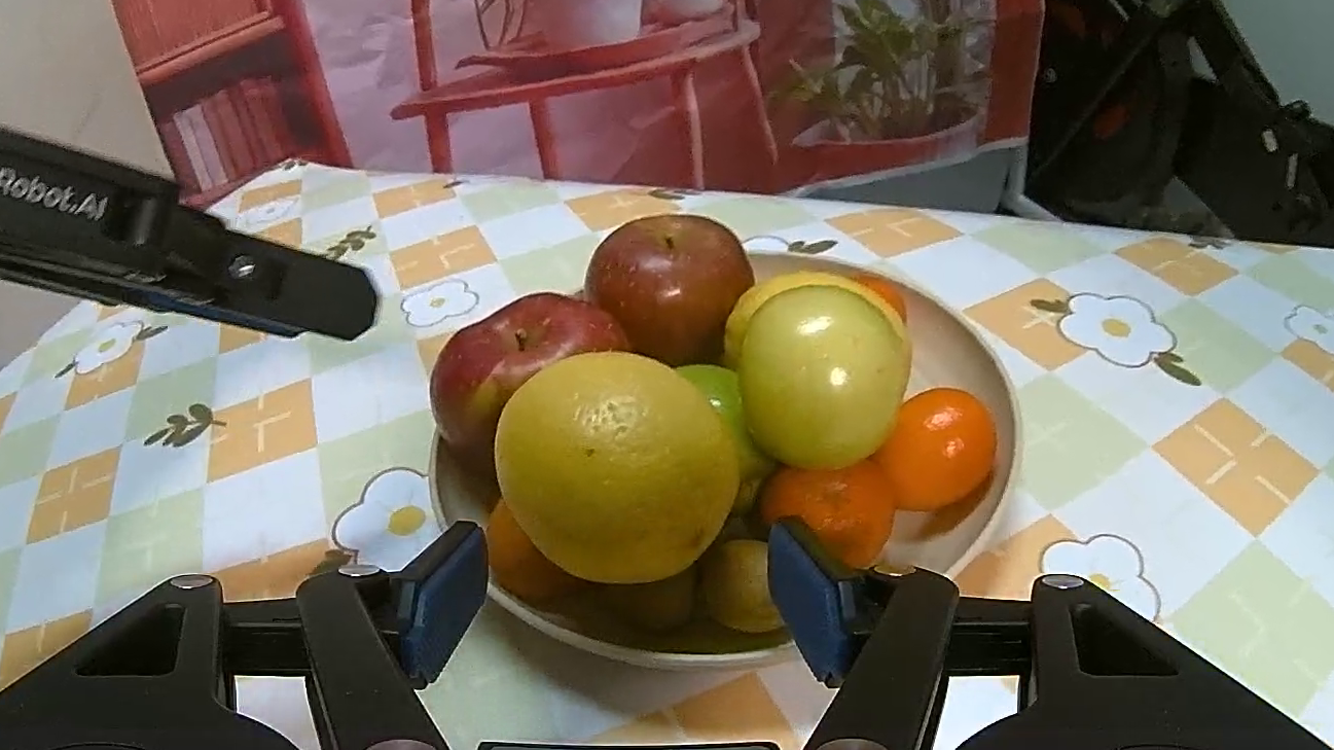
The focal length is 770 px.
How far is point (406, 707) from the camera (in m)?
0.065
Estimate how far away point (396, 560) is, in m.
0.246
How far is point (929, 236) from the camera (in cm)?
37.0
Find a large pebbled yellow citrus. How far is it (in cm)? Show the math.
Pixel: (617, 467)
Edge pixels: (529, 379), (702, 552)
Size in the image = √((702 - 529)² + (552 - 379)²) = 245 px
Physical size ≈ 5.8 cm
Distance = focal length × physical size / size in the image = 770 × 5.8 / 245 = 18.2 cm
